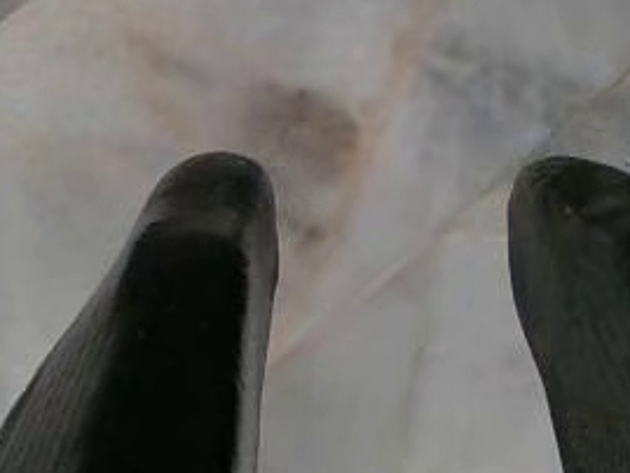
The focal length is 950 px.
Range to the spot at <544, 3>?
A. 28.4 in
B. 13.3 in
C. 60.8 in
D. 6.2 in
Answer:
A
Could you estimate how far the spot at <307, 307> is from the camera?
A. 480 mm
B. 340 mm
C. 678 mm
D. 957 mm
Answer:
C
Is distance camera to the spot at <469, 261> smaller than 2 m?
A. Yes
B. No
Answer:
A
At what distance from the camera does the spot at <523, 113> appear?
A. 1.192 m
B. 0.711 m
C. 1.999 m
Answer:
B
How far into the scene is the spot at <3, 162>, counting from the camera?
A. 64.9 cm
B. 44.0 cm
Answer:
A
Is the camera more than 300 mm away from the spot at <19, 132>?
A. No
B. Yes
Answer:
B
